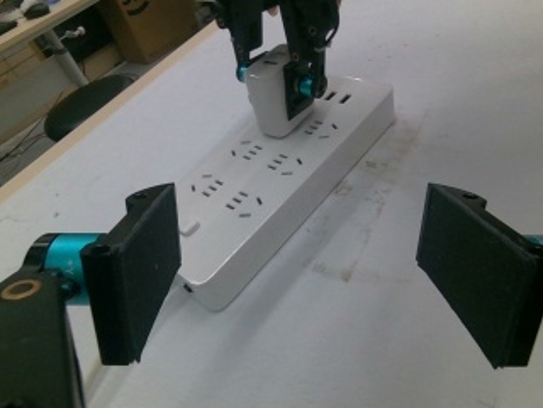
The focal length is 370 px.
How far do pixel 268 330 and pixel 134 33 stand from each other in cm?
270.1

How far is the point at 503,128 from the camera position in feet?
0.88

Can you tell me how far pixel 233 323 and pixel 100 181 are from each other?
222 millimetres

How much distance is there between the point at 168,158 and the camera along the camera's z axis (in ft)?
1.15

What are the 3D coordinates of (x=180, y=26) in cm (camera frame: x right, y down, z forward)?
(-66.9, -130.5, 269.0)

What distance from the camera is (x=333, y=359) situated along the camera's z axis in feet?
0.61

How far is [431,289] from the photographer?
0.20 m

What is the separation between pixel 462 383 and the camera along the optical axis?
164 mm

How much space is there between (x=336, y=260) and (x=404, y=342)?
61 millimetres

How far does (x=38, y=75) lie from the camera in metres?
1.69

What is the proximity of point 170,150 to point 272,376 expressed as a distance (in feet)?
0.81

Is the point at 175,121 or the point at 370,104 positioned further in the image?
the point at 175,121

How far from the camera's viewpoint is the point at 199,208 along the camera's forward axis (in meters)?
0.24

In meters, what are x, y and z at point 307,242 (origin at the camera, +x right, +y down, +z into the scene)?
(0.024, 0.025, 0.240)

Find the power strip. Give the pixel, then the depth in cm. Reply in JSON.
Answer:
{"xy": [280, 182], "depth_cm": 24.3}

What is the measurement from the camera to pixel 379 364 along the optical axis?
17.8 cm

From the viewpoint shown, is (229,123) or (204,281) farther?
(229,123)

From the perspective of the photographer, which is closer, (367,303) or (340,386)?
(340,386)
